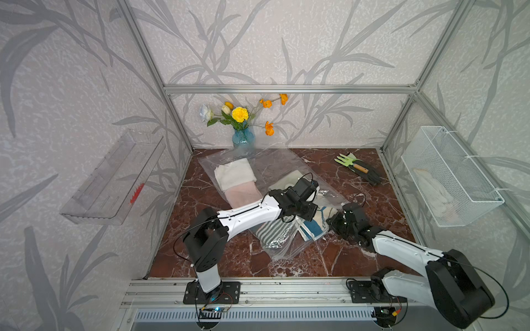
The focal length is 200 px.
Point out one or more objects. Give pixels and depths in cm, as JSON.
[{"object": "pink fluffy towel", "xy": [243, 194], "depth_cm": 100.6}, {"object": "green garden fork wooden handle", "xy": [357, 167], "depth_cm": 111.9}, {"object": "artificial flower bouquet", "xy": [239, 117], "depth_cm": 92.2}, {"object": "aluminium frame", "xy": [416, 93], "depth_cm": 95.6}, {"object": "white wire mesh basket", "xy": [461, 195], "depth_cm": 61.0}, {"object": "white cloth in basket", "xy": [443, 205], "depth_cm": 73.9}]
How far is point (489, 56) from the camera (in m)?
0.659
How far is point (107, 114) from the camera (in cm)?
68.1
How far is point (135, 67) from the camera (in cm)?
80.9
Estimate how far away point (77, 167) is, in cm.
57.7
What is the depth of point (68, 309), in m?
0.553
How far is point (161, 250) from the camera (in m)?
0.858
